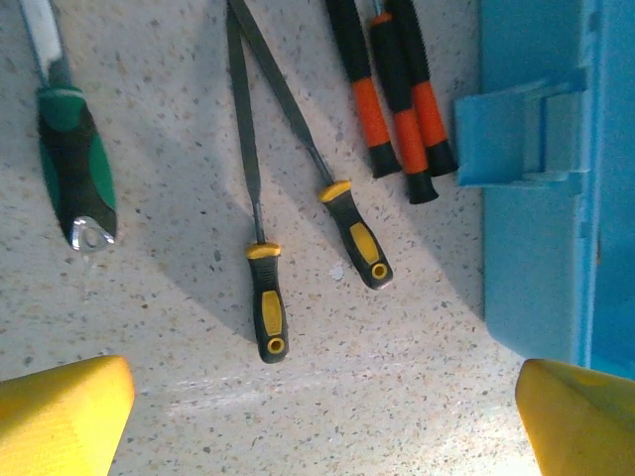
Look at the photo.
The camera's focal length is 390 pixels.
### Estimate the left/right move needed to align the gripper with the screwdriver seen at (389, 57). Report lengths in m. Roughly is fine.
Close to 0.03 m right.

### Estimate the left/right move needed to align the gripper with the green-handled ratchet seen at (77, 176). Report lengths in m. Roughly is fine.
Close to 0.10 m left.

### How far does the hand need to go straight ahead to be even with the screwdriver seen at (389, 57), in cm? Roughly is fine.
14 cm along the approach axis.

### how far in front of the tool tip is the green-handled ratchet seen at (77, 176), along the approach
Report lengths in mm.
About 76 mm along the axis.

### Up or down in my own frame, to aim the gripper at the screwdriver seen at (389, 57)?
You'd move up.

